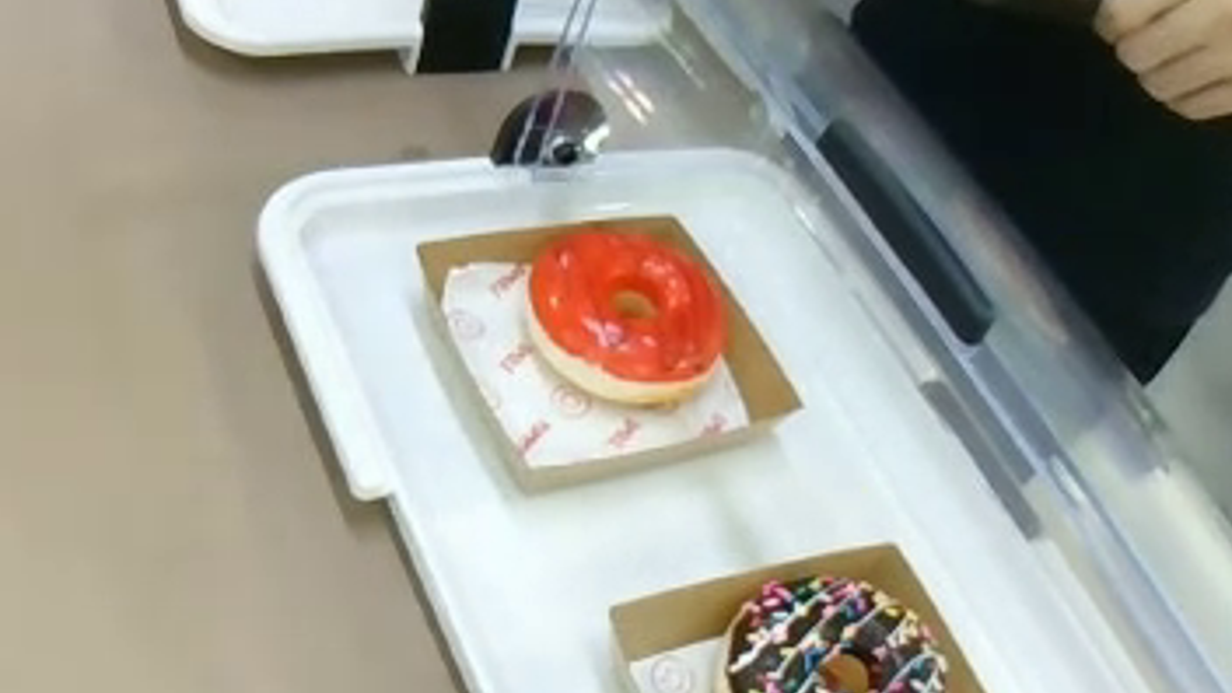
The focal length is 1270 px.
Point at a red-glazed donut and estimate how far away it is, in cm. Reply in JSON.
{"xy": [624, 316], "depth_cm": 56.7}
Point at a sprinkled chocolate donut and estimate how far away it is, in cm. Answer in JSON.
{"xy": [834, 673], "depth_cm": 47.4}
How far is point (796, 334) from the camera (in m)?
0.631
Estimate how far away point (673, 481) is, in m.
0.552
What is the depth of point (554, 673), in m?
0.475
